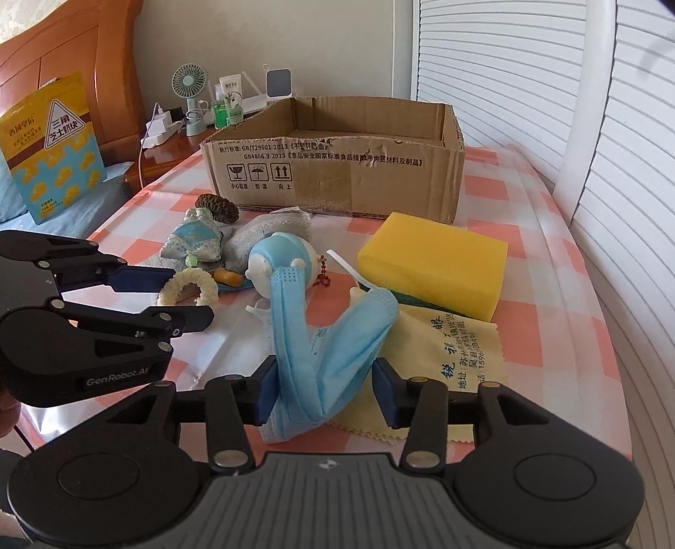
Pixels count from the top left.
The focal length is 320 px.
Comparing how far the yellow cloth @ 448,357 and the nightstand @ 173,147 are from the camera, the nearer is the yellow cloth.
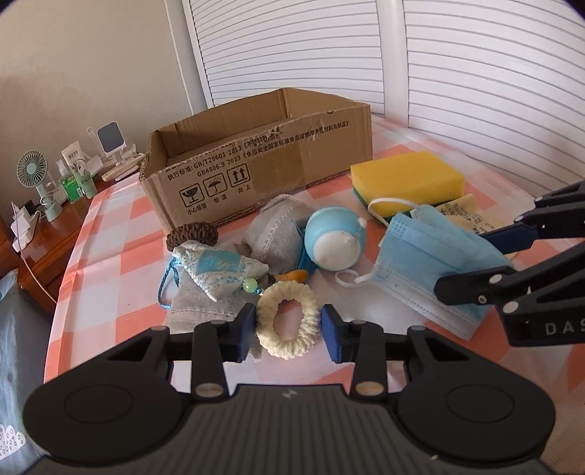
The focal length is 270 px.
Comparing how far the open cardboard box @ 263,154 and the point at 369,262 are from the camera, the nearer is the point at 369,262.
